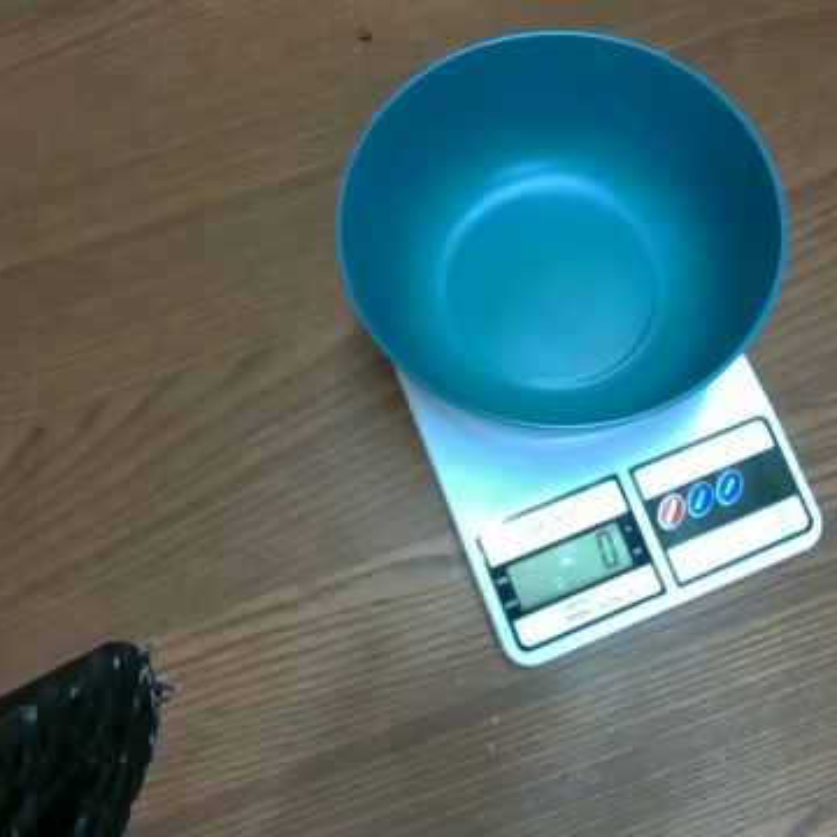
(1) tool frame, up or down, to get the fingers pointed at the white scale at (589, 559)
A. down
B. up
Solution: A.
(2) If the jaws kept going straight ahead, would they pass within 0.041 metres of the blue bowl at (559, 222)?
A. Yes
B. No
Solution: A.
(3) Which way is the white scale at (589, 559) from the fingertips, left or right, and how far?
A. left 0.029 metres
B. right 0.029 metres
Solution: B.
